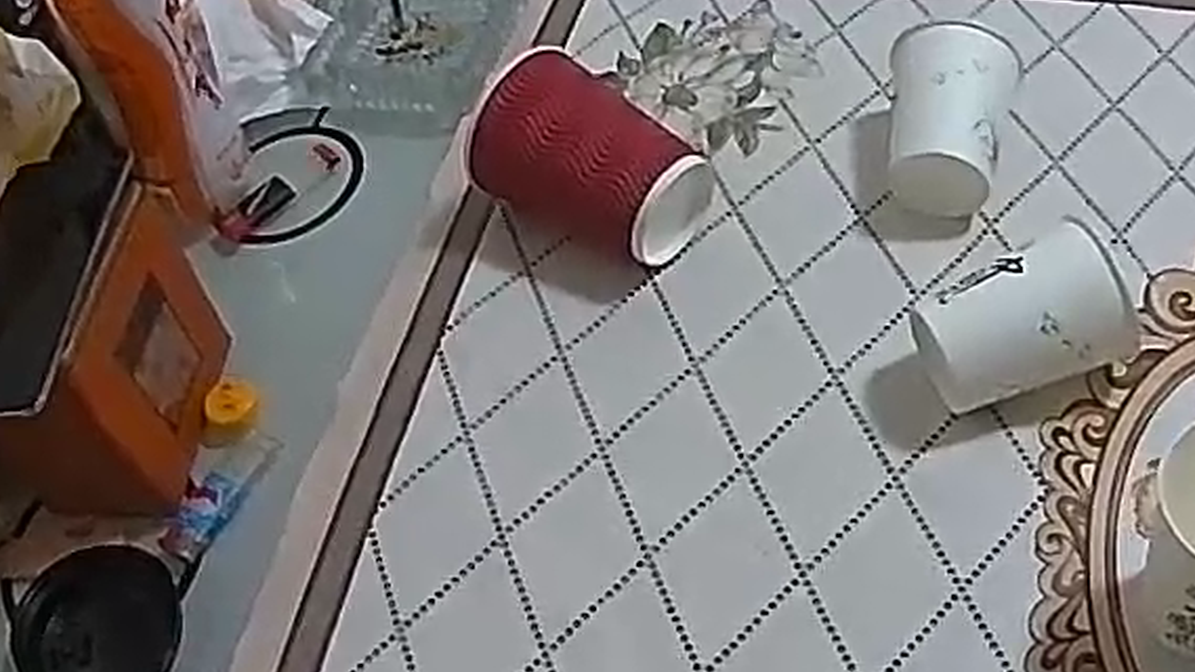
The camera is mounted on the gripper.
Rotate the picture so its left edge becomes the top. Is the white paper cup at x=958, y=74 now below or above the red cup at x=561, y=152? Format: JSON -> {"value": "below"}
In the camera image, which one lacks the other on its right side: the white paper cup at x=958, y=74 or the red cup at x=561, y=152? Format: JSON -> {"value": "the white paper cup"}
